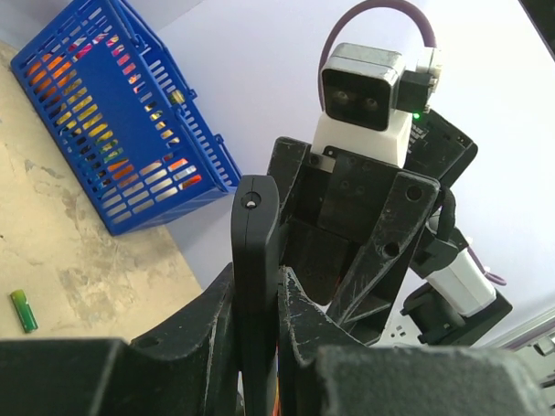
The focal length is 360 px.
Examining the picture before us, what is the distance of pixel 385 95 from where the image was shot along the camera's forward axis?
0.19 m

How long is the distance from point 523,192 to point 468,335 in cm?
43.7

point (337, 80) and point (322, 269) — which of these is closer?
point (337, 80)

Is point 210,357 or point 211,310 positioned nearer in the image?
point 210,357

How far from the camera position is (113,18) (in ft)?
1.75

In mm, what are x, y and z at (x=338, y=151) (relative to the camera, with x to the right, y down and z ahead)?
(38, -35, 224)

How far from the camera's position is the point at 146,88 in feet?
1.75

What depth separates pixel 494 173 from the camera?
765 millimetres

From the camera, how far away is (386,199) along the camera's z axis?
0.21 m

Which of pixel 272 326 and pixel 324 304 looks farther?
pixel 324 304

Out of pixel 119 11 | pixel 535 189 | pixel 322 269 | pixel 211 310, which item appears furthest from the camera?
pixel 535 189

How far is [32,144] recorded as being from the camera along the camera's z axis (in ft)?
1.70

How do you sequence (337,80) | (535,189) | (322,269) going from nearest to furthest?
(337,80), (322,269), (535,189)

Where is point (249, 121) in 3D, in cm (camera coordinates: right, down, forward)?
(-6.5, -20.0, 82.8)

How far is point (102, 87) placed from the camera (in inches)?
21.67

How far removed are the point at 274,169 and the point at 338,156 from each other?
0.130 ft

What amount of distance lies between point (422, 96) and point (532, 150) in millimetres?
739

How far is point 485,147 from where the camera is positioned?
2.515 feet

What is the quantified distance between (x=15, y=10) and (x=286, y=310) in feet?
2.49

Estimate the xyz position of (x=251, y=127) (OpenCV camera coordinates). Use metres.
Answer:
(-0.059, -0.185, 0.827)

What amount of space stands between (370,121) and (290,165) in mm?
55

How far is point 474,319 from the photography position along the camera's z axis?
1.569ft

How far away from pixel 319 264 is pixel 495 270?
2.307 ft
